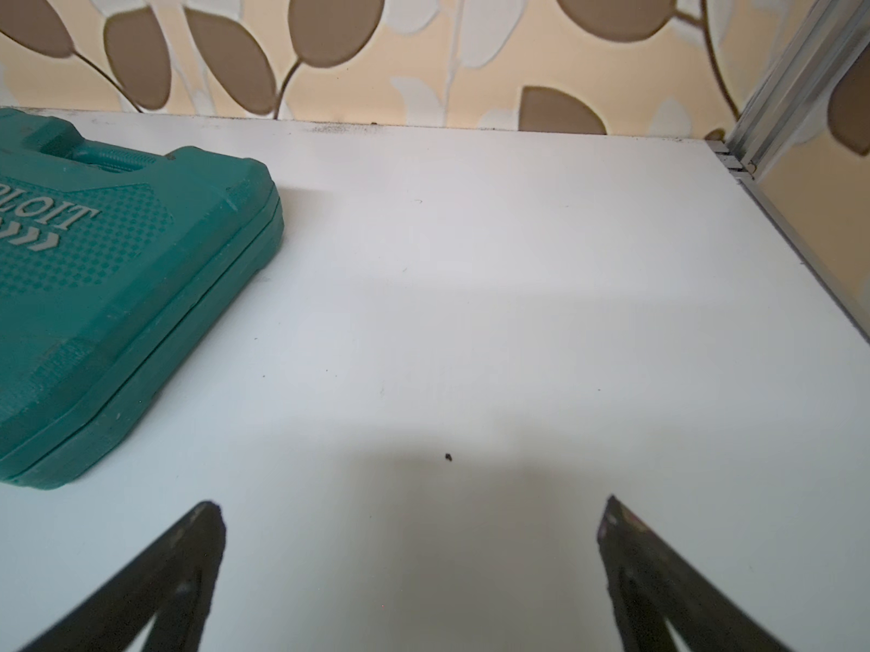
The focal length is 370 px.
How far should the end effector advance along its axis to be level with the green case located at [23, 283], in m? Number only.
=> 0.093
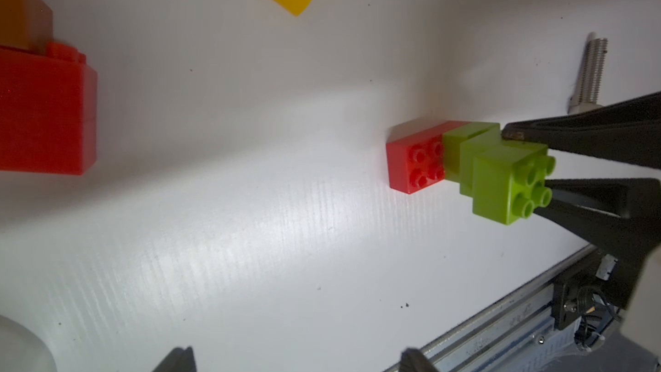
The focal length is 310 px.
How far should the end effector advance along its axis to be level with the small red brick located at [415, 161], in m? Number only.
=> 0.121
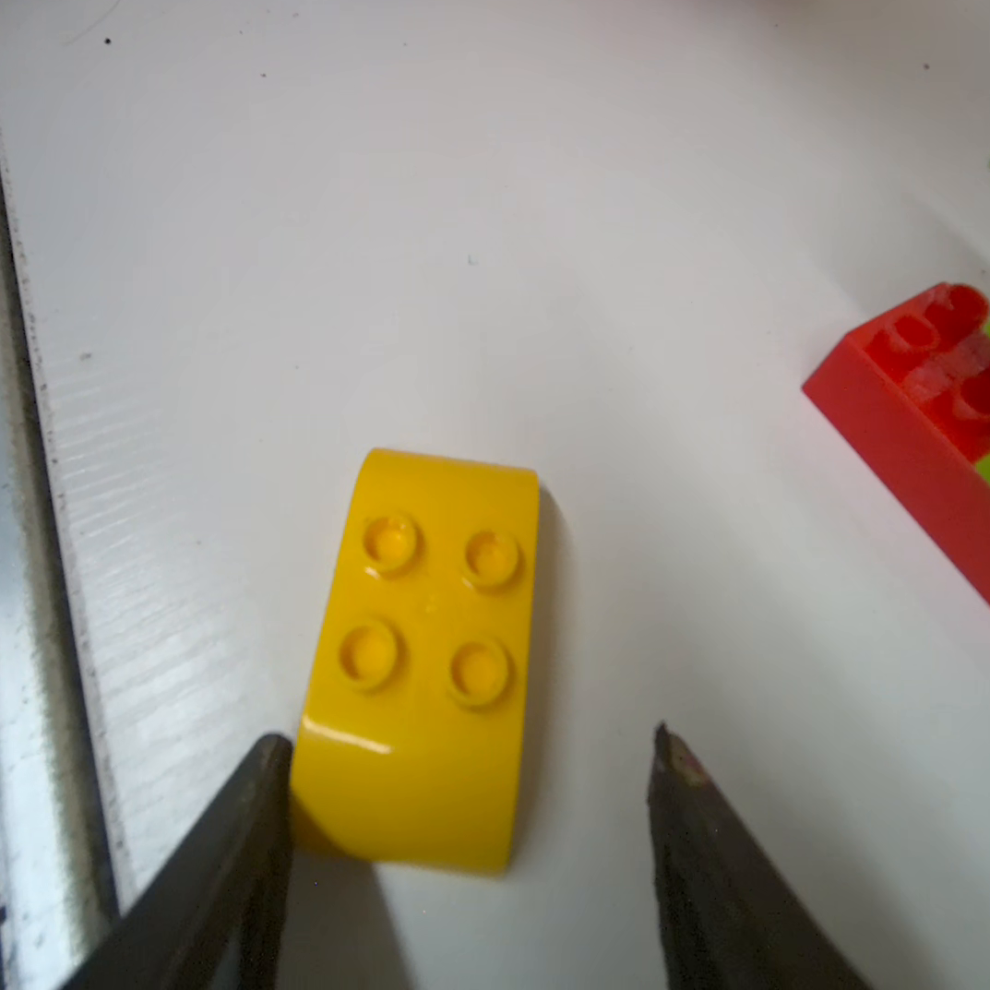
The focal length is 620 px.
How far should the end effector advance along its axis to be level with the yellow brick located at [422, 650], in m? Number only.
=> 0.007
